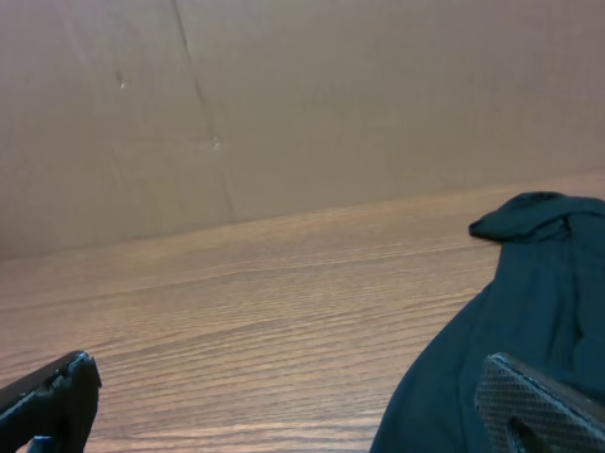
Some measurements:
If I'm looking through this camera, how far away is pixel (571, 373), in metres?
Answer: Looks like 0.291 m.
how far away is pixel (265, 230) from the camera in this shot
(Unit: metres)
Answer: I'd say 0.602 m.
What's the spatial distance between the brown cardboard wall seen at (267, 115) and pixel (571, 373), in metres?
Answer: 0.446 m or so.
